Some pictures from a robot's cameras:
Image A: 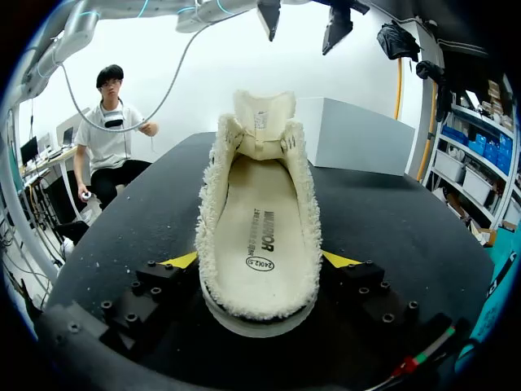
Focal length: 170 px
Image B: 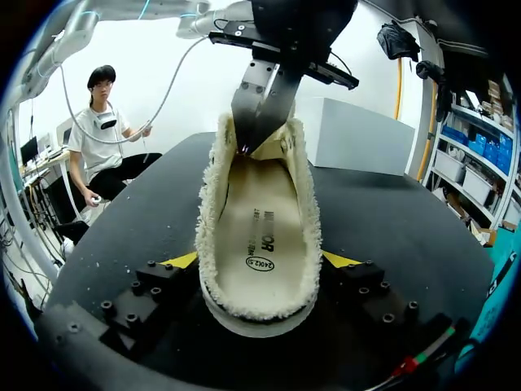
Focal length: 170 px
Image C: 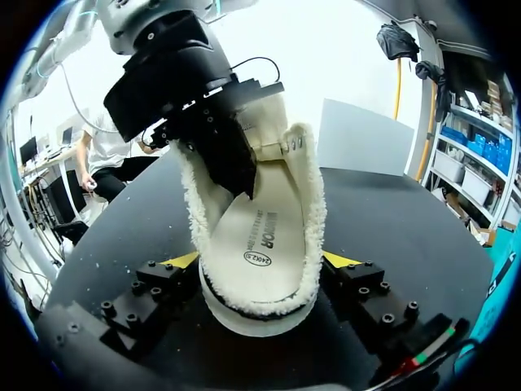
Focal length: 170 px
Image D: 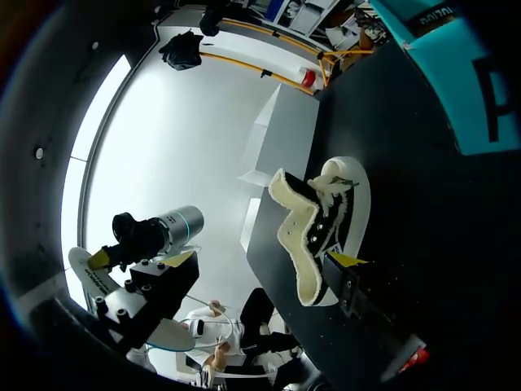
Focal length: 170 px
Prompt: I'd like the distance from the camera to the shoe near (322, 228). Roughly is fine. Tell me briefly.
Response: Approximately 21 centimeters.

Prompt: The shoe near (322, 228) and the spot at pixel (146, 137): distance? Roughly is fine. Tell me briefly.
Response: My estimate is 181 centimeters.

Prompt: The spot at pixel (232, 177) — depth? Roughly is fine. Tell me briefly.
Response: Maybe 162 centimeters.

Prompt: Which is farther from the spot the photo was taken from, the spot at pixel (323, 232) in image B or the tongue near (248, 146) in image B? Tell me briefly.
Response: Farther: the spot at pixel (323, 232) in image B

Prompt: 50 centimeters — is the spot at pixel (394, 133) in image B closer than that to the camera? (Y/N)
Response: Y

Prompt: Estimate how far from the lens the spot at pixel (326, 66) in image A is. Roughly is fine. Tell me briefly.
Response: Close to 104 centimeters.

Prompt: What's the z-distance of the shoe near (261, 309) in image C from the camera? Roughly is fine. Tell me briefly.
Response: The camera is 6 centimeters from the shoe near (261, 309) in image C.

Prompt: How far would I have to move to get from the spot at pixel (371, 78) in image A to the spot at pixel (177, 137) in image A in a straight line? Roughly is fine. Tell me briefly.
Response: Estimated: 177 centimeters.

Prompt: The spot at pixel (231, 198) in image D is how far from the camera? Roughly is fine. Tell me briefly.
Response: About 161 centimeters.

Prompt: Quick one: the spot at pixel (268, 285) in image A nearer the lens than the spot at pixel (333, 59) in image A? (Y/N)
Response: Y

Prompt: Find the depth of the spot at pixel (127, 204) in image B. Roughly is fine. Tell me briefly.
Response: The camera is 18 centimeters from the spot at pixel (127, 204) in image B.

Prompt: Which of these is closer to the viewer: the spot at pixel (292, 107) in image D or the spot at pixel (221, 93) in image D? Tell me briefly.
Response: Looks like the spot at pixel (292, 107) in image D.

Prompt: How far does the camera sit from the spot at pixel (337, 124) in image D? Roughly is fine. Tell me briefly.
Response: The spot at pixel (337, 124) in image D sits about 37 centimeters away.

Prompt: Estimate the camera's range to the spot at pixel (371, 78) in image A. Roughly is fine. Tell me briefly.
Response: Maybe 101 centimeters.

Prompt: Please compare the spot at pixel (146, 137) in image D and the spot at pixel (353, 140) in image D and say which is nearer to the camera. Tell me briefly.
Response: the spot at pixel (353, 140) in image D

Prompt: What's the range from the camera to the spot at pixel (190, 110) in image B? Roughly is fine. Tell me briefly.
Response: Somewhere near 115 centimeters.

